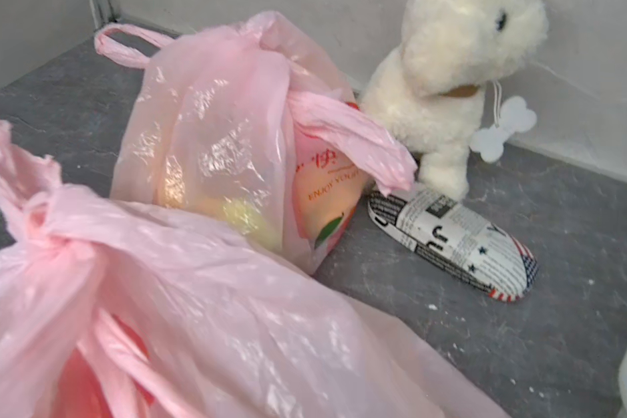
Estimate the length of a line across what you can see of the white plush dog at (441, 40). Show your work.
Actual span ≈ 9.2 cm
Edges: (403, 21), (508, 74)
Span in the image = √((508 − 403)² + (74 − 21)²) = 118 px
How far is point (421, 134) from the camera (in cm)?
41.4
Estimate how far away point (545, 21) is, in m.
0.333
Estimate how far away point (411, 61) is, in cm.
34.7
